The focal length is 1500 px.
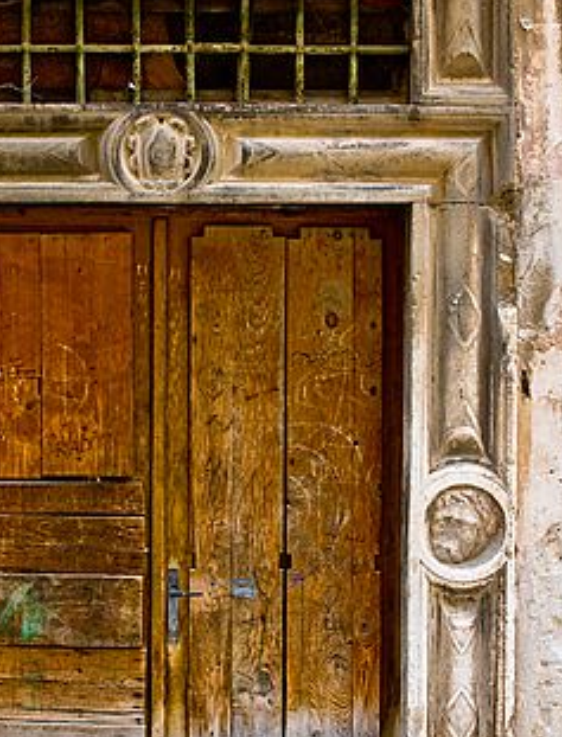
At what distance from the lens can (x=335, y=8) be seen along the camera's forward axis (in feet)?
14.9

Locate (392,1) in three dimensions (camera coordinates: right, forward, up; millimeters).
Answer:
(338, 4558, 1116)

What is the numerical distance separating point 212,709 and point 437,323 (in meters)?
1.42

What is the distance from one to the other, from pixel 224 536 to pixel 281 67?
4.83ft

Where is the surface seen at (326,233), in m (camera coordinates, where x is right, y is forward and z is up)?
(0.14, 4.70, 0.42)

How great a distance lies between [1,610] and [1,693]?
0.87 ft

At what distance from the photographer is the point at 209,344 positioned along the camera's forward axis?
15.5 feet

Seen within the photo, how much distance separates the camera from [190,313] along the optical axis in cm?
470

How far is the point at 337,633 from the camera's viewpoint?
15.6 ft

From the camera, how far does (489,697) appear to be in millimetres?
4535

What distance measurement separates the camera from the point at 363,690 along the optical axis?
4.77m

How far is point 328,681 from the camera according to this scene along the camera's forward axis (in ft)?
15.6

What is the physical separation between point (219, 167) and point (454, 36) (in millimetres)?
797

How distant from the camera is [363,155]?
14.6ft

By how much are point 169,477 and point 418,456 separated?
2.62 ft

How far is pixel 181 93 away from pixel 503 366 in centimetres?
128

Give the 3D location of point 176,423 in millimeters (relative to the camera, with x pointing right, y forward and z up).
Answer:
(-328, 4715, -171)

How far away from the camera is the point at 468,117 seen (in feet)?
14.6
